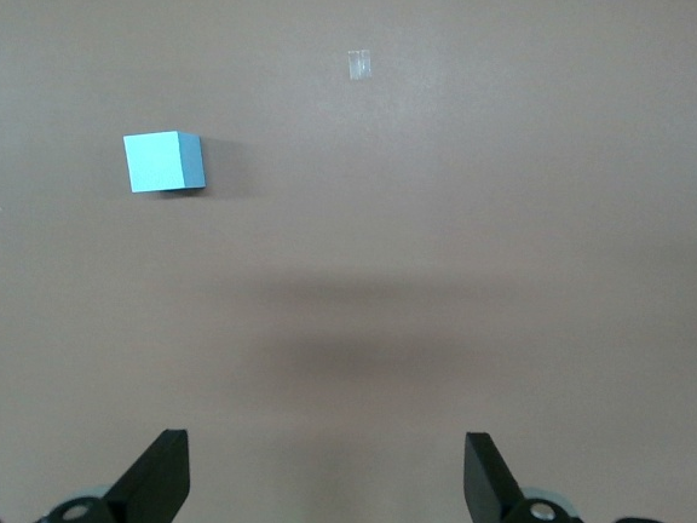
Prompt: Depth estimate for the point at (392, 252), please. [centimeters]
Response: 56.7 cm

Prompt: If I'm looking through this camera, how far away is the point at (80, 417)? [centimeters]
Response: 64.2 cm

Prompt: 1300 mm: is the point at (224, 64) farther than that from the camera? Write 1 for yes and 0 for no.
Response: 0

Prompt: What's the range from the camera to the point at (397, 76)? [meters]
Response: 0.527 m

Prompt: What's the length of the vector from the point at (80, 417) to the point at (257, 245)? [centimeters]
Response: 35.1 cm

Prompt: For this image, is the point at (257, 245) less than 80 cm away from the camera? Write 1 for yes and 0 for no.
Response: 1

